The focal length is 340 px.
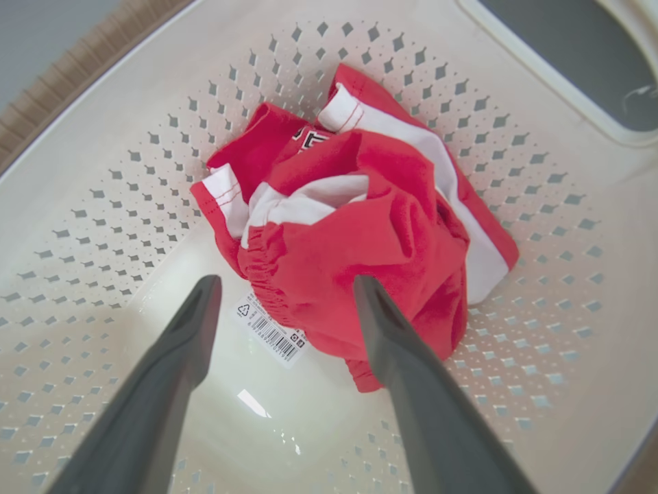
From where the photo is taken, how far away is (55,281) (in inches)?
6.59

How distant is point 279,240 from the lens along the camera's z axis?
144 millimetres

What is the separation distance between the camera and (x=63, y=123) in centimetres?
11.7

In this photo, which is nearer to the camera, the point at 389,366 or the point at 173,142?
the point at 389,366

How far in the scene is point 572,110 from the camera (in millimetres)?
129

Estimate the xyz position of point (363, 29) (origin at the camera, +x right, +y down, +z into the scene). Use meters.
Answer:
(0.016, -0.101, 0.154)

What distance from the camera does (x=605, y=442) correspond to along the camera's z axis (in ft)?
0.377

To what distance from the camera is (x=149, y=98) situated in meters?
0.141

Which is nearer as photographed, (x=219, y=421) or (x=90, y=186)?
(x=90, y=186)

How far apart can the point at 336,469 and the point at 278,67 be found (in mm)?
230

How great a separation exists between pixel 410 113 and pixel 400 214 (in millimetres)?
73

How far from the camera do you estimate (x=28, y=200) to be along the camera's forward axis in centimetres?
12.6

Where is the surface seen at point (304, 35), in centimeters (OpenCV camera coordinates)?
(-1.2, -10.3, 16.0)

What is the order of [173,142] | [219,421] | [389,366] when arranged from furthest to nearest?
[219,421], [173,142], [389,366]

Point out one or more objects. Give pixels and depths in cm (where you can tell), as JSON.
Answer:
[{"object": "basket", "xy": [62, 240], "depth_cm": 15.5}, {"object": "crumpled garment", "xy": [363, 233]}]

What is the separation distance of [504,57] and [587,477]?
0.148 meters

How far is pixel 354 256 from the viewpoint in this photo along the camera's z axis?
13.7 centimetres

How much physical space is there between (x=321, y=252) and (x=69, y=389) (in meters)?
0.176
